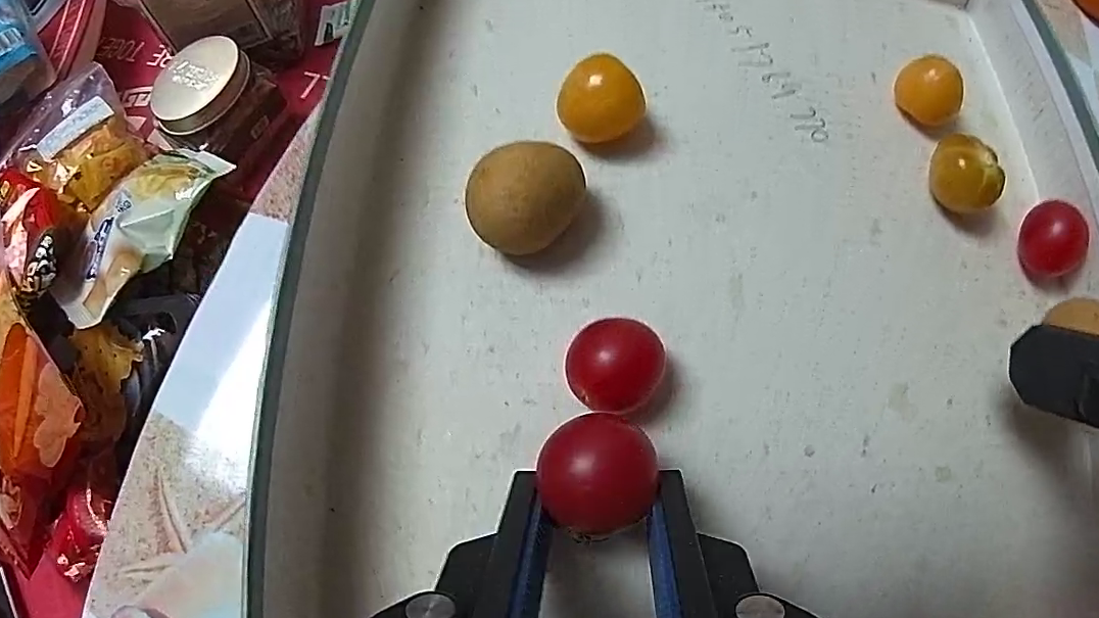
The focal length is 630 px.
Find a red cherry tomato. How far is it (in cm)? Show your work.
Location: (615, 361)
Opposite edges: (565, 365), (665, 365)
Apparent size = 665 - 565 = 100 px
Physical size ≈ 2.0 cm
Depth = focal length × physical size / apparent size = 630 × 2.0 / 100 = 12.6 cm
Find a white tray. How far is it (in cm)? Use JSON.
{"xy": [842, 421], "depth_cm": 13.7}
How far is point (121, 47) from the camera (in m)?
0.424
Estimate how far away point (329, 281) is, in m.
0.129
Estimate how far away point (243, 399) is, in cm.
13.9
